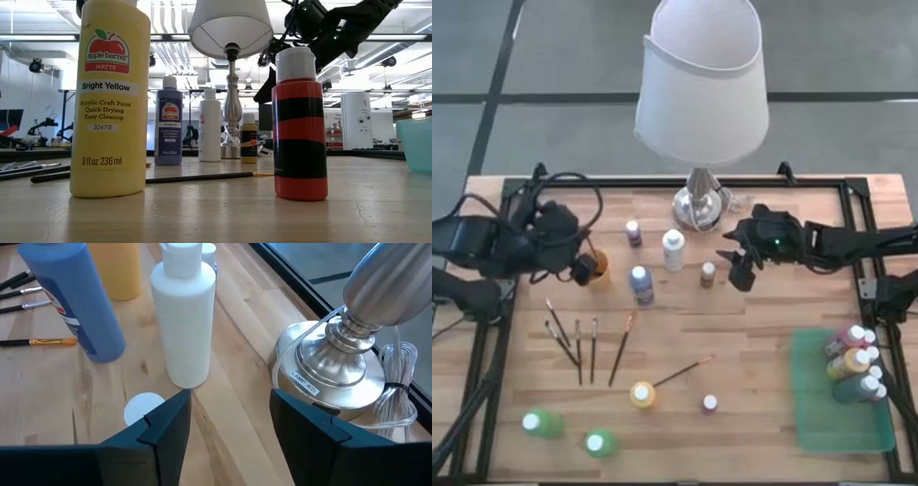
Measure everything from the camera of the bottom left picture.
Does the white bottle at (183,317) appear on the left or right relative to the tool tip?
left
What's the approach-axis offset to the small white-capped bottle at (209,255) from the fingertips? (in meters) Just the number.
0.190
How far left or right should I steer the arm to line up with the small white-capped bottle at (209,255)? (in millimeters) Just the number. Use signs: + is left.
17
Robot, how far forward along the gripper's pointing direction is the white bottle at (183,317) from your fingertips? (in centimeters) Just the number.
7.3
